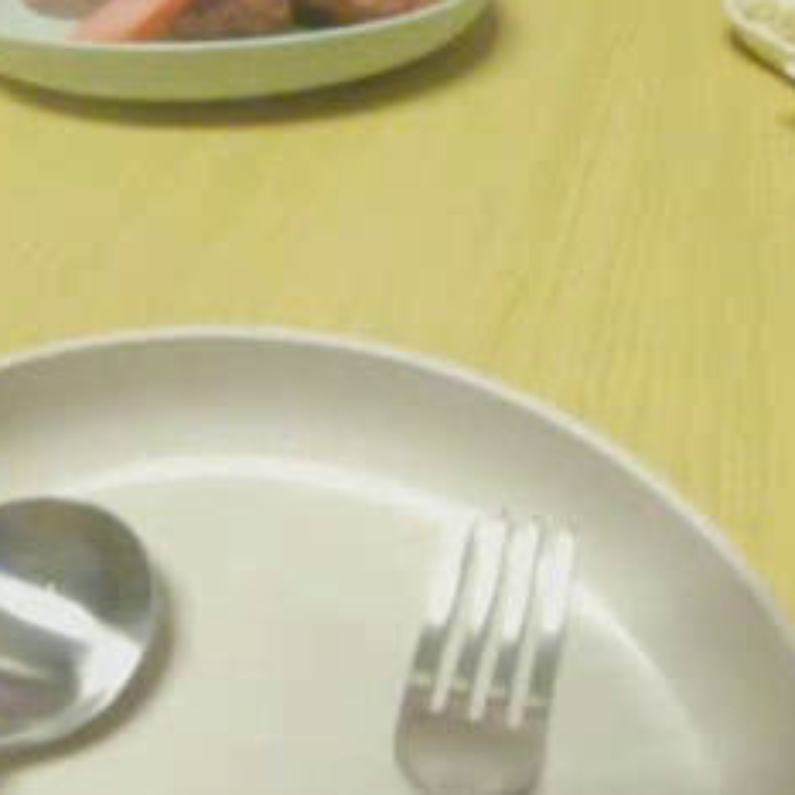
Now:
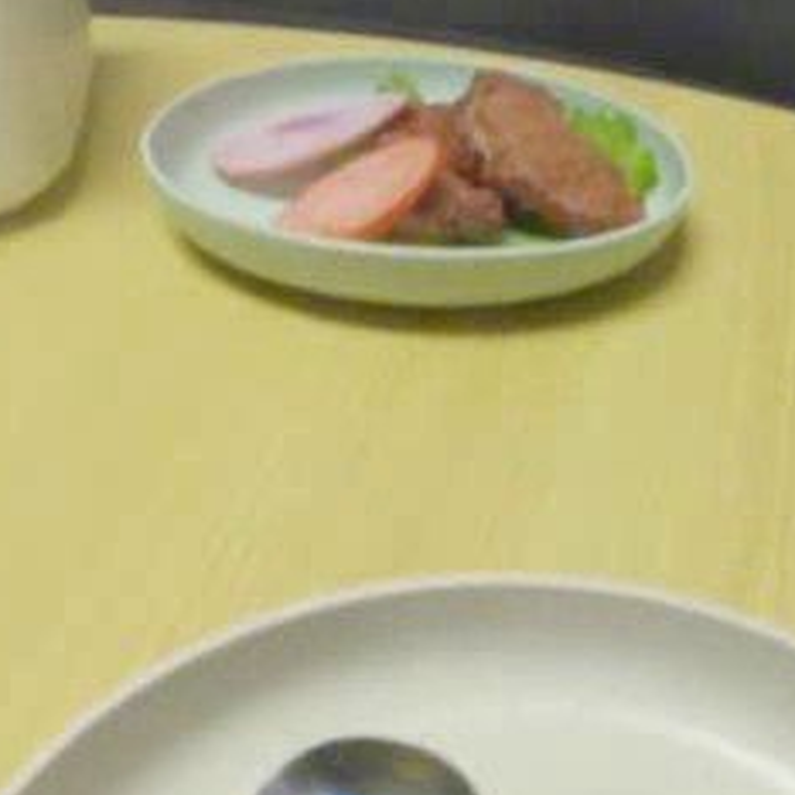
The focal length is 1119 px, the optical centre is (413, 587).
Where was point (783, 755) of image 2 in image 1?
[500, 518]
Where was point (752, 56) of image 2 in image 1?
out of view
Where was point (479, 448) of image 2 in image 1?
[233, 234]
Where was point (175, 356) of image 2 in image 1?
out of view
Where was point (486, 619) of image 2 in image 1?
[183, 384]
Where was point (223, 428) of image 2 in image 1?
out of view
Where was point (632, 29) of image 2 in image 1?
out of view
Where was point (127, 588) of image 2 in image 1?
out of view
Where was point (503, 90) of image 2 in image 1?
out of view
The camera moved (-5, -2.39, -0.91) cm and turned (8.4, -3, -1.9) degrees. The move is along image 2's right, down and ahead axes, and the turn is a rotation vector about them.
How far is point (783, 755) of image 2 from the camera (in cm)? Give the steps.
Match in image 1: (500, 518)
Lens distortion: too large to triangulate
Estimated depth ≈ 22.6 cm
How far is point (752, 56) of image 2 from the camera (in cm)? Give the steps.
Match in image 1: out of view, so can't triangulate
Estimated depth ≈ 61.8 cm
